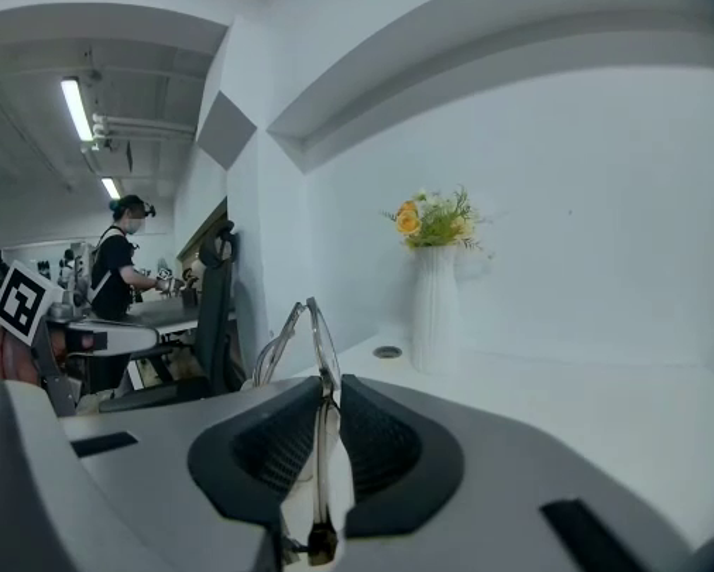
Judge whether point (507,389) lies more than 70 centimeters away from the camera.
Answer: no
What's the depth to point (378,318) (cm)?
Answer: 62 centimeters
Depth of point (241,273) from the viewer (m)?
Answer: 0.80 meters
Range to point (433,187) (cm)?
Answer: 46 centimeters
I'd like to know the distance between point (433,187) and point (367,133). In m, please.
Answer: 0.28 meters
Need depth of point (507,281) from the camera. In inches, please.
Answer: 16 inches
